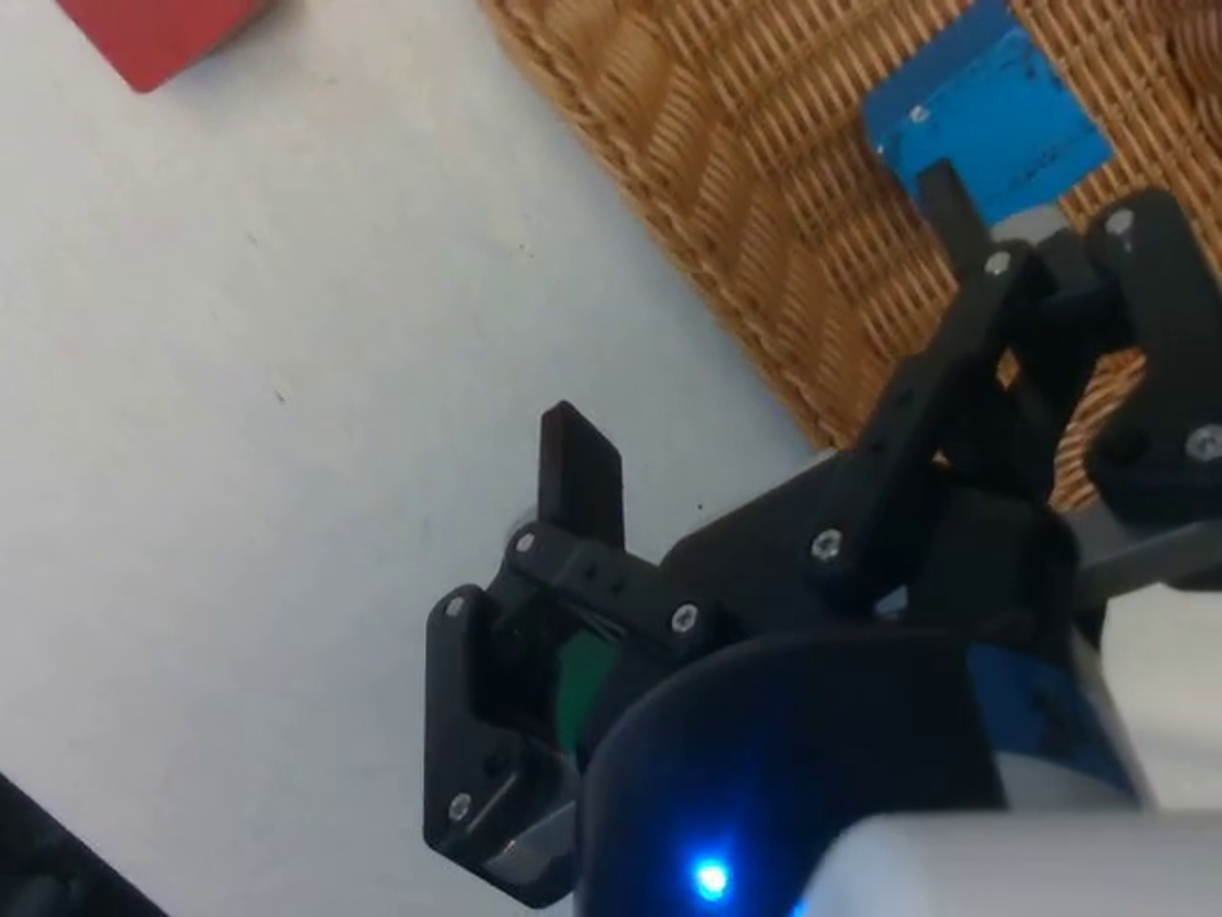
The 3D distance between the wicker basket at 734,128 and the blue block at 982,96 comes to nine centimetres.
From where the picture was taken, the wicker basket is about thirty-nine centimetres away.
